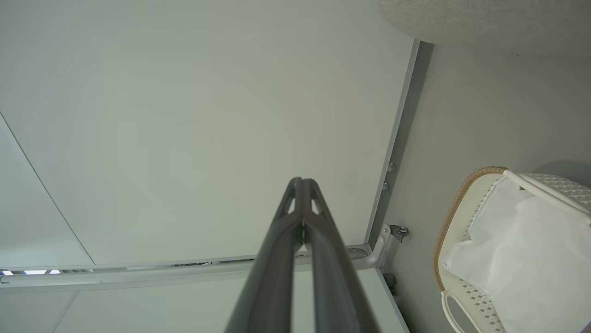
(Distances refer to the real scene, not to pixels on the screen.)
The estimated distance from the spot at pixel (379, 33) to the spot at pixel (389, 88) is 15.7 cm.
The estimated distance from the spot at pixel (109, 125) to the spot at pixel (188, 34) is 32.6 cm.
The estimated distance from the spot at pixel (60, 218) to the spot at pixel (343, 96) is 100.6 cm.
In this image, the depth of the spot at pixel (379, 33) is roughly 60.5 cm.
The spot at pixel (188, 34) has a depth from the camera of 53.1 cm.
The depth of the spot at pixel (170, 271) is 89.0 cm.
